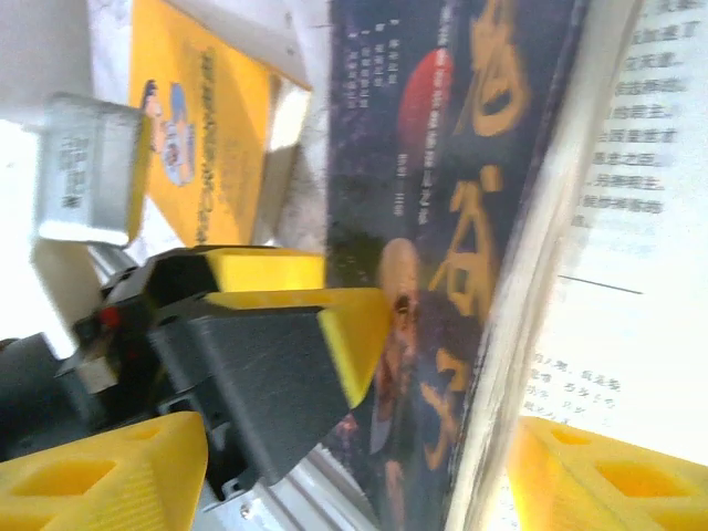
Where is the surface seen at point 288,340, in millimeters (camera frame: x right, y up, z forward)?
(-19, -21, 126)

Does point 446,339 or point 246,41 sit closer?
point 446,339

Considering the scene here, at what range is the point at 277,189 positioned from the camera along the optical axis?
23.3 centimetres

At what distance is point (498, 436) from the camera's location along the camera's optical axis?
0.502ft

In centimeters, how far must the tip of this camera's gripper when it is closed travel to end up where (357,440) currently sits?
11.8

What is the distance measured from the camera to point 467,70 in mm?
130

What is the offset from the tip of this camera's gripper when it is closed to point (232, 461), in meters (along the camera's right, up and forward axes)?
(-0.039, -0.026, 0.046)

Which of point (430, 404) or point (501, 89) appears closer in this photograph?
point (501, 89)

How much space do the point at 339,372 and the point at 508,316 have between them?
0.200ft

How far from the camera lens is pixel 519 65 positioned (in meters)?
0.12

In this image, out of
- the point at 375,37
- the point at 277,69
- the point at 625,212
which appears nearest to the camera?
the point at 625,212

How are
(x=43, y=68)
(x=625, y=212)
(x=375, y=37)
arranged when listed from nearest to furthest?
(x=625, y=212), (x=375, y=37), (x=43, y=68)

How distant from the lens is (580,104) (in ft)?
0.41

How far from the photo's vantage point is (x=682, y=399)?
115mm

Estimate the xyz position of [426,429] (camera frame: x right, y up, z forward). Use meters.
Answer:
(0.028, -0.062, 0.166)

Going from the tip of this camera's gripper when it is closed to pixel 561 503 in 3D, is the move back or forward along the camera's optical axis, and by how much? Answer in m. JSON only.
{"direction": "back", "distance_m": 0.023}

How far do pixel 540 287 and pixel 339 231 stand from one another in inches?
3.48

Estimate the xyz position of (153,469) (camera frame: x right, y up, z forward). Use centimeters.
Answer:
(-3.3, -3.3, 7.2)

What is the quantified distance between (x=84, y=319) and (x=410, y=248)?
0.11 m

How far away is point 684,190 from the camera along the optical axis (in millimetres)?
109

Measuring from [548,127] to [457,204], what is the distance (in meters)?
0.04

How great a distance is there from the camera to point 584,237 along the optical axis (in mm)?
127

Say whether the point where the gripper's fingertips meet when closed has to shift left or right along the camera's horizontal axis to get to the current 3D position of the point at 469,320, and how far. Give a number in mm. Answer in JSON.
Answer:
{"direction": "right", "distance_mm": 38}

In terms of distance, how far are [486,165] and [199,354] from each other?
100 mm

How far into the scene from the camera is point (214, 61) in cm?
24.0
